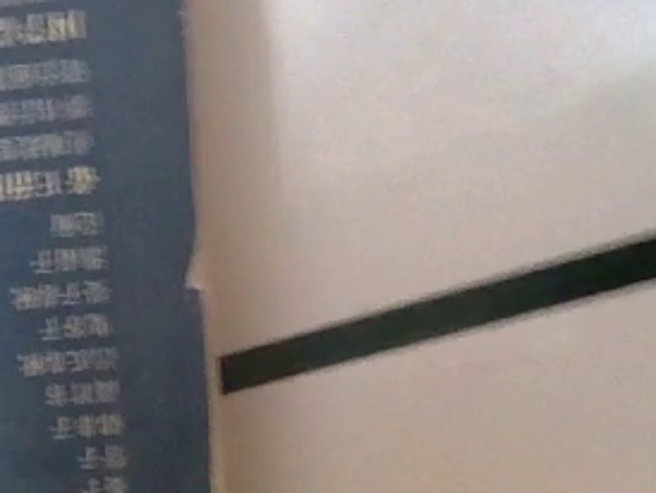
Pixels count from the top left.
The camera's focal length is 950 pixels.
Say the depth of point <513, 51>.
8.6 cm
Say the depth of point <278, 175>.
9.3 cm
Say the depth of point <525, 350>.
8.6 cm
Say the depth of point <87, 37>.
8.7 cm
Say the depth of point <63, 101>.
8.7 cm
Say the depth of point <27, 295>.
8.6 cm
